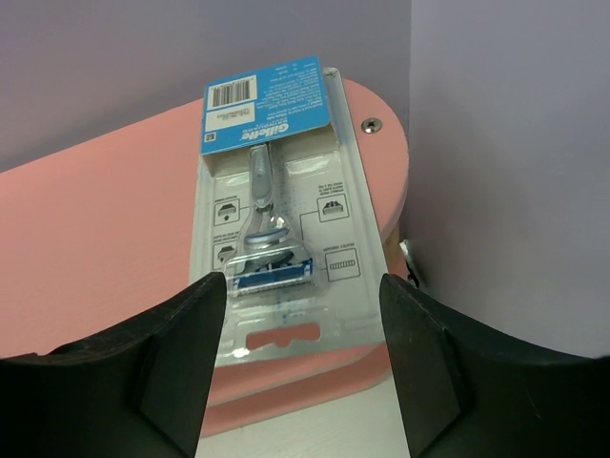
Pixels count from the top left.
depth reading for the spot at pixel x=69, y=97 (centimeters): 27.6
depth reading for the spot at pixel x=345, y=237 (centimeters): 19.7
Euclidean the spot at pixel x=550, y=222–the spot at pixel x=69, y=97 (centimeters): 34.5
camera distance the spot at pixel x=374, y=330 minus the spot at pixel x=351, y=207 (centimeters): -3.6
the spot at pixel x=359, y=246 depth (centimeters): 19.3
